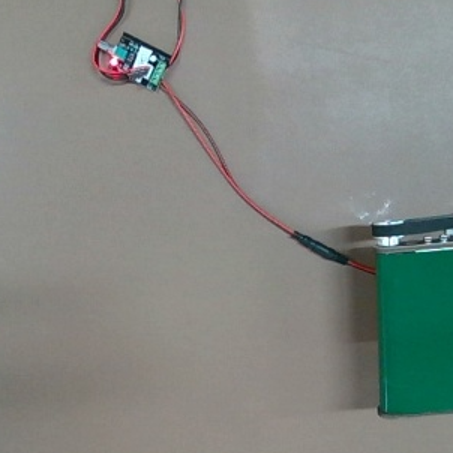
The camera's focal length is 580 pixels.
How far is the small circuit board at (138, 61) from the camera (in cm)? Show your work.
Actual span ≈ 5.3 cm
Opposite edges: (112, 48), (164, 74)
Span in the image = sqrt((164 - 112)^2 + (74 - 48)^2) = 58 px
Distance from the camera = focal length * actual span / span in the image = 580 * 5.3 / 58 = 53.0 cm
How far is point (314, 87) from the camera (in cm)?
53.9
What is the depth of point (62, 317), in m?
0.587
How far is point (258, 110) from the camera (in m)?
0.544
